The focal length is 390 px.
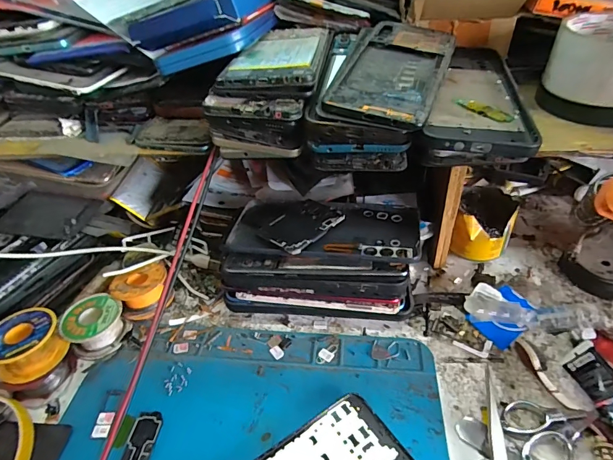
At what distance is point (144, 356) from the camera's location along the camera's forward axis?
288 millimetres

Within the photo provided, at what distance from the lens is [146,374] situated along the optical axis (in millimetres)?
339

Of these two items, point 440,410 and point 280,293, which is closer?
point 440,410

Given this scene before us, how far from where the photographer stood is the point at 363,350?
13.60 inches

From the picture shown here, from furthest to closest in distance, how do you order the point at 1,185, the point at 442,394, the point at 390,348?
the point at 1,185 → the point at 390,348 → the point at 442,394

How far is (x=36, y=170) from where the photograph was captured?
1.364 feet

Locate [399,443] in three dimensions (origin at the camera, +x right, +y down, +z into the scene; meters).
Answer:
(0.066, 0.151, 0.279)

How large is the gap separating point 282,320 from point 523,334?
0.217m

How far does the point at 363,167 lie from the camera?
0.300m

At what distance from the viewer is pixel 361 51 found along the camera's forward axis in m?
0.333

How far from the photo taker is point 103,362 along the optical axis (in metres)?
0.358

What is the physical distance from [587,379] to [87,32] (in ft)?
1.703

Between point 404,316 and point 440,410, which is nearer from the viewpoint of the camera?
point 440,410

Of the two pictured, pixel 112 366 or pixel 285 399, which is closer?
pixel 285 399

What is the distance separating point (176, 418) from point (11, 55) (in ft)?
1.139

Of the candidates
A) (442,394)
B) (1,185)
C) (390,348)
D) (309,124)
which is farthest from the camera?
(1,185)

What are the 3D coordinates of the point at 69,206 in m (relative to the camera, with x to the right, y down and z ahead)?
(-0.253, -0.025, 0.420)

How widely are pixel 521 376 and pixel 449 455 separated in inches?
3.70

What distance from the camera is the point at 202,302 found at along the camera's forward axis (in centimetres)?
40.2

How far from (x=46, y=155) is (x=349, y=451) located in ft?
1.226

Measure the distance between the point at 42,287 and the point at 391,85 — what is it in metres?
0.370

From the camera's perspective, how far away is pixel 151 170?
0.494 m

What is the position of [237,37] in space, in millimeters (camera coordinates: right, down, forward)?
(-55, -153, 313)
